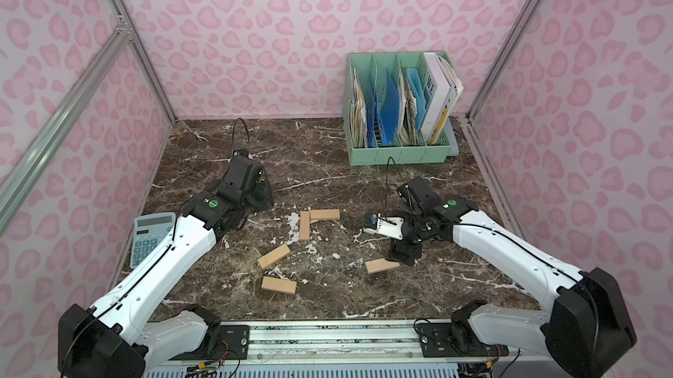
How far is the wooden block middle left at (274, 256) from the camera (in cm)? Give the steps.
Real span ~ 9.2 cm
Opposite edges: (259, 264), (288, 247)
Span in the image = sqrt((288 - 259)**2 + (264 - 247)**2) = 34 px
Focal length ~ 310 px
Depth = focal length * real span / span in the image = 310 * 9.2 / 34 = 83.9 cm
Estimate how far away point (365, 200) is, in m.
1.001
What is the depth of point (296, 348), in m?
0.746
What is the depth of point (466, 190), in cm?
102.0
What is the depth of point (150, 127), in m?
1.133
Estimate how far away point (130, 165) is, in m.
1.004
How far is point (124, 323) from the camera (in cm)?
39.9
